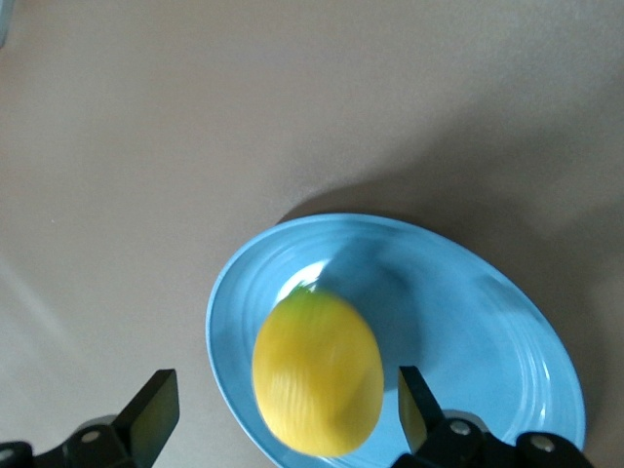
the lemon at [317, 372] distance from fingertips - 13 millimeters.
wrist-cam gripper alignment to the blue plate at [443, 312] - 74 millimeters to the right, 19 millimeters up.
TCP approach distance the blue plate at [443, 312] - 24 millimeters.
